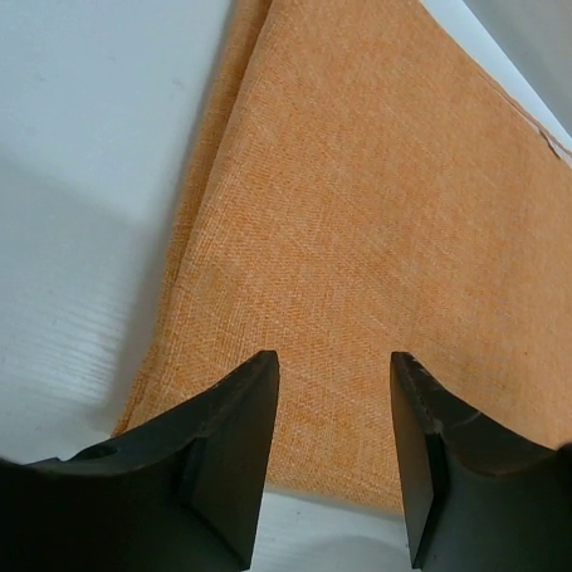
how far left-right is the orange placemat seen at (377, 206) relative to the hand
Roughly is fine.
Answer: Right 2 cm
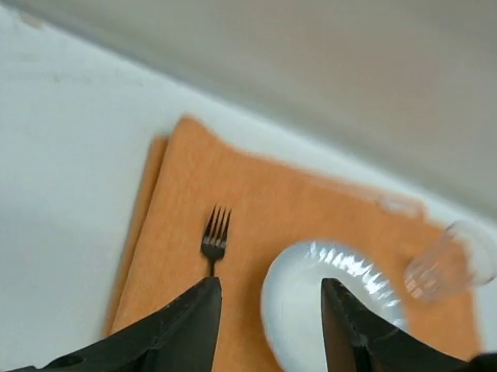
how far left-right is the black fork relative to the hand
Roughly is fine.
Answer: Left 8 cm
